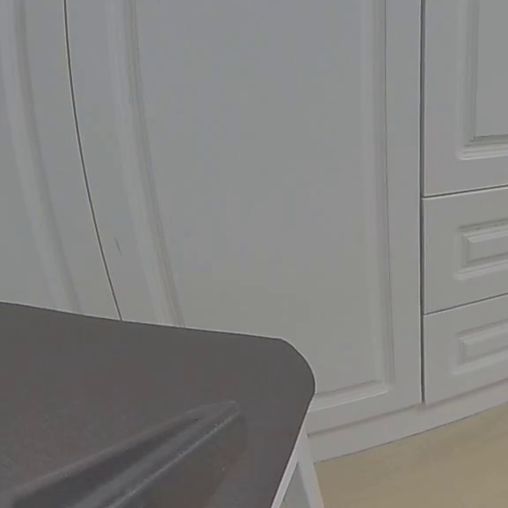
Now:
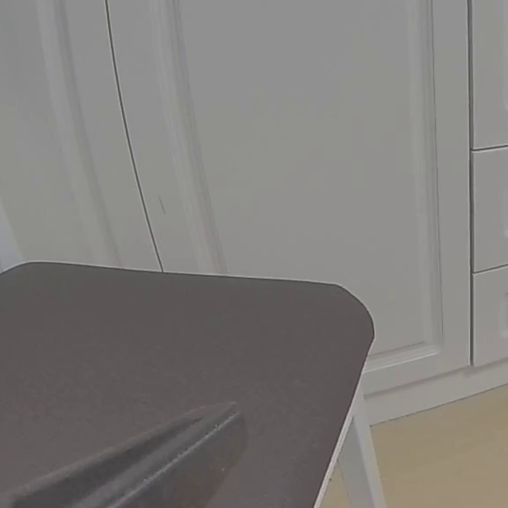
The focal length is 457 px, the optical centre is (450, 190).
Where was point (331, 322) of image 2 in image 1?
[275, 377]
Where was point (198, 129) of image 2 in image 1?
[154, 174]
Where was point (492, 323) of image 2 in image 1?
[443, 362]
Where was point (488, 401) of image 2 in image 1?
[440, 437]
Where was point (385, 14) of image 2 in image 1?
[339, 66]
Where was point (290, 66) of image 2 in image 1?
[245, 115]
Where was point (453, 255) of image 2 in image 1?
[404, 297]
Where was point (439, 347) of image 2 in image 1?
[390, 385]
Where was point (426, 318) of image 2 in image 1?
[377, 358]
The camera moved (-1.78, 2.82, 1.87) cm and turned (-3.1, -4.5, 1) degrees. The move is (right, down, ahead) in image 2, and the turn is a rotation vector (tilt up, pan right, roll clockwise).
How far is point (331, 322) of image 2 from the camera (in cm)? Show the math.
In image 1: (275, 377)
Lens distortion: too large to triangulate
Estimated depth ≈ 27.5 cm
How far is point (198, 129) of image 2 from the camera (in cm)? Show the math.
In image 1: (154, 174)
Lens distortion: too large to triangulate
Estimated depth ≈ 45.6 cm
